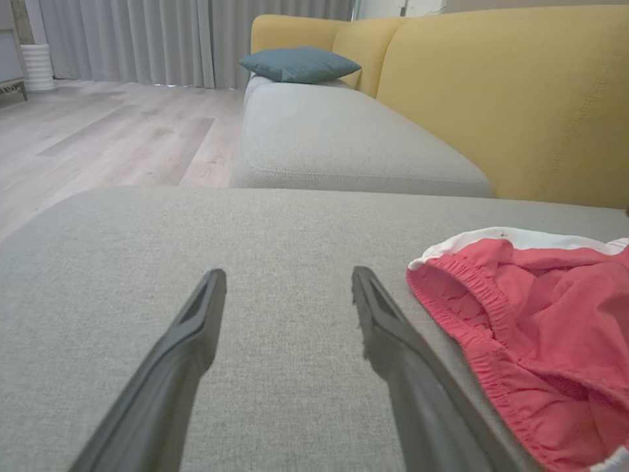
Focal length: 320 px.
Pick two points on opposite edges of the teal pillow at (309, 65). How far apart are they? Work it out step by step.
Actual size ≈ 62.5 cm
Endpoints: (242, 65), (360, 65)
Size in pixels = 360 - 242 = 118 px
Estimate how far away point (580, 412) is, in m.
0.18
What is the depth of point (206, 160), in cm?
156.4
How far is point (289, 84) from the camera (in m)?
1.37
